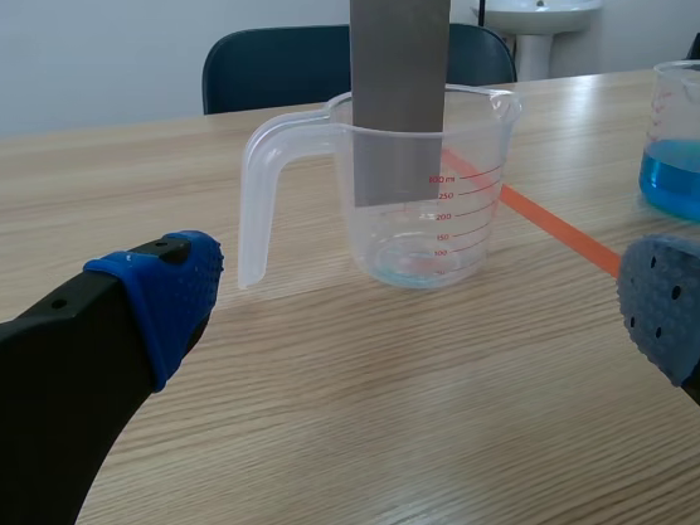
Estimate how far from the lens pixel (x=635, y=437) is. Roughly is fine.
Looking through the camera, pixel (x=635, y=437) is about 17 cm away.
How far is pixel (x=603, y=152) to pixel (x=533, y=249)? Roughly is fine.
The vector from pixel (x=603, y=152) to pixel (x=533, y=249) has a length of 20 cm.
Does pixel (x=533, y=249) appear deeper in the image than pixel (x=155, y=276)?
Yes
What is the distance between the camera and pixel (x=671, y=96)? Roughly is fine.
Measured from the camera, pixel (x=671, y=96) is 29 cm away.
How far away from the viewer does pixel (x=139, y=129) sit? Roughly is fine.
Pixel (x=139, y=129) lies at roughly 54 cm from the camera.
